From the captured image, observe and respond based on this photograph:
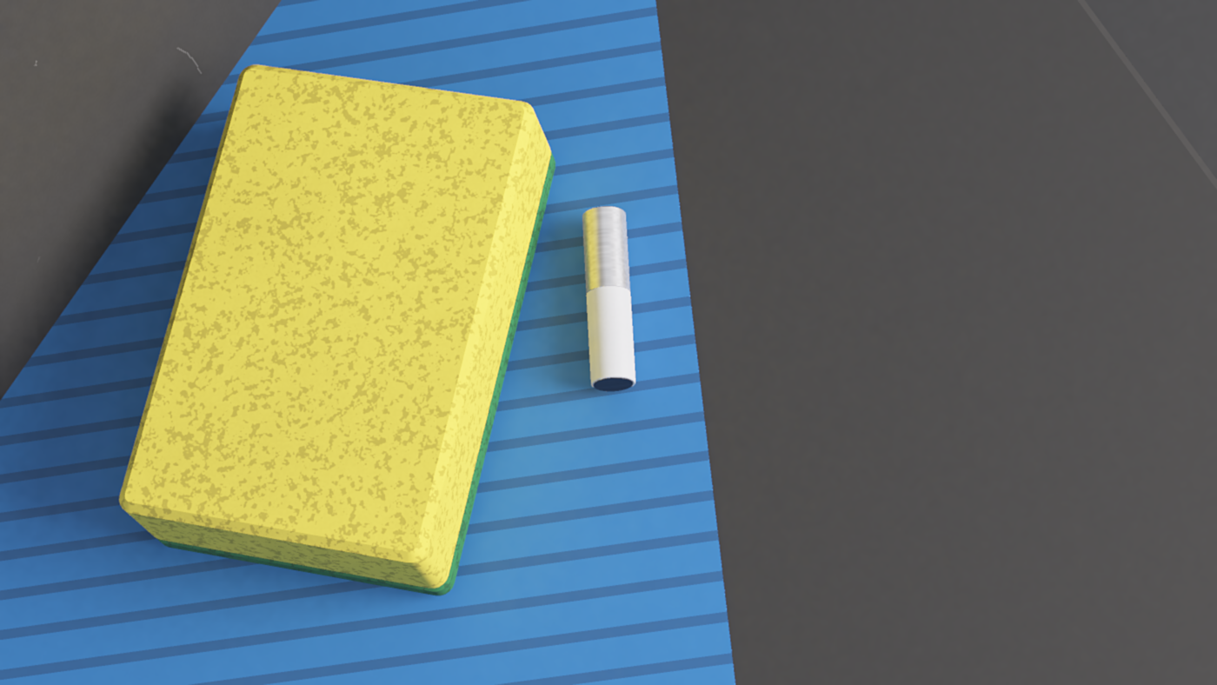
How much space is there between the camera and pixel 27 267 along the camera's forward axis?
0.657m

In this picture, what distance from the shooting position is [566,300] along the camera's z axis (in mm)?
662

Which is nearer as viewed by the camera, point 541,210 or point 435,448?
point 435,448

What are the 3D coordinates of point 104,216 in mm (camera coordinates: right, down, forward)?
(-125, -31, 677)

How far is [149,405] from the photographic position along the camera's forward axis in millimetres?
634

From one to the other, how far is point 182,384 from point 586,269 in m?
0.100

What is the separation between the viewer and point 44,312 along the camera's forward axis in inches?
26.55

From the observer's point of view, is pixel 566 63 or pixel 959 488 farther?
pixel 566 63

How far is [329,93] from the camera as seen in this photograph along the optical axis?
65.4cm

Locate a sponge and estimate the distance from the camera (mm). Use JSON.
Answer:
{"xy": [342, 329], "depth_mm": 633}

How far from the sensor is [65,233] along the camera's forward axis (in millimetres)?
665

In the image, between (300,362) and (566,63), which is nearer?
(300,362)

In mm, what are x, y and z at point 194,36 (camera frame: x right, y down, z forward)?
(-102, -75, 673)

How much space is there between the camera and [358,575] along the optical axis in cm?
63.7

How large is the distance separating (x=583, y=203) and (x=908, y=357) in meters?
0.089

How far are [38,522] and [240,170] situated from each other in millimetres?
99

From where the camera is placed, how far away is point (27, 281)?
2.166 feet

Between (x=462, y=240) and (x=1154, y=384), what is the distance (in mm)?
164
